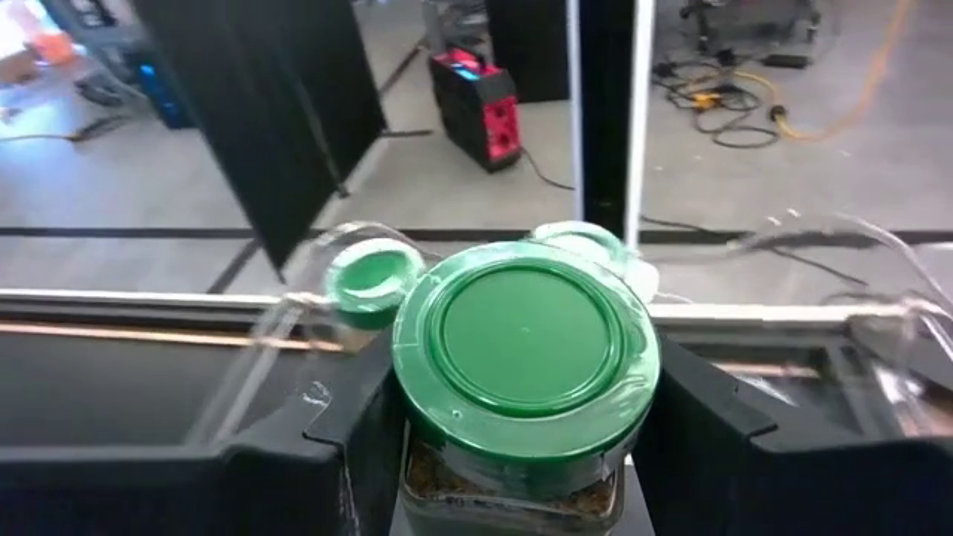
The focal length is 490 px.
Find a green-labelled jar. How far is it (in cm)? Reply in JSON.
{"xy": [527, 344], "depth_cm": 8.3}
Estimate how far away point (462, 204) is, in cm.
191.9
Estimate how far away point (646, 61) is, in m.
1.02
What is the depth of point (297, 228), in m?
1.79
